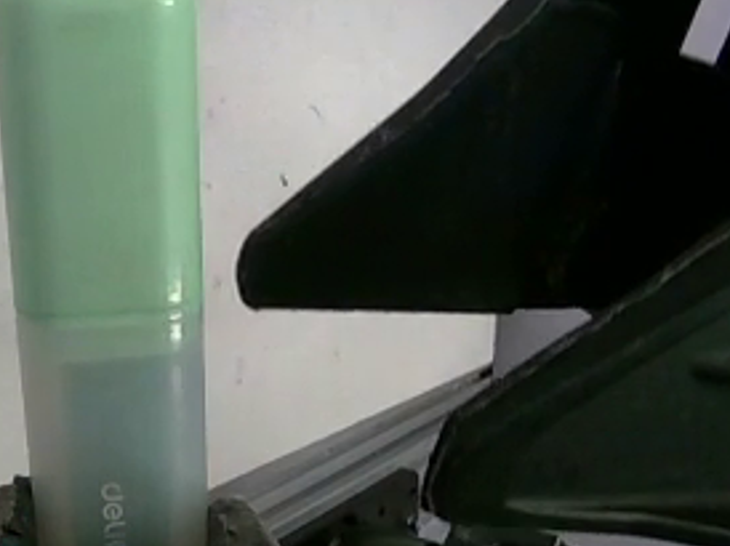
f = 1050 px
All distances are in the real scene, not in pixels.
Operator: Work out how far the spot at (448, 254) is from the spot at (62, 54).
Robot: They're about 4 inches apart.
Operator: dist the spot at (35, 203) to the spot at (297, 206)?
Robot: About 2 inches apart.
Operator: Give me the depth of the spot at (195, 416).
Robot: 5 inches.
Operator: Which is closest to the camera between the spot at (448, 254) and the spot at (35, 203)?
Robot: The spot at (35, 203) sits closer.
Operator: Which one is more in the foreground, the spot at (297, 206) or the spot at (595, 384)?
Robot: The spot at (595, 384), by the look of it.
Operator: Need depth of the spot at (62, 54) from the camera.
Robot: Approximately 5 inches.
Operator: If I drew a straight line from the spot at (195, 416) to the spot at (595, 384), how long would it be?
Robot: Straight line: 2 inches.
